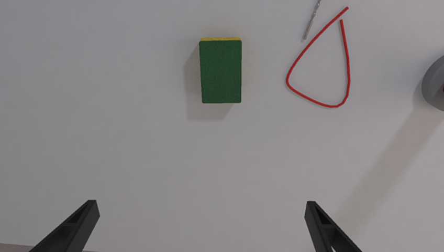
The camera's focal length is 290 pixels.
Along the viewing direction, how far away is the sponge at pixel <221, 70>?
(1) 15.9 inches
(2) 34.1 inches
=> 1
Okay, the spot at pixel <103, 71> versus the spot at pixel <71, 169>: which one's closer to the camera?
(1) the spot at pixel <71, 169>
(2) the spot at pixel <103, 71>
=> 2
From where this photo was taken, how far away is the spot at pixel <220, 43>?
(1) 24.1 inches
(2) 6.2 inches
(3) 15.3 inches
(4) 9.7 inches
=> 3
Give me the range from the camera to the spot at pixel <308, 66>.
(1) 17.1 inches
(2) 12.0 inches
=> 1
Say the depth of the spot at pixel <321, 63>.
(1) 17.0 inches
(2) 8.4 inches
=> 1
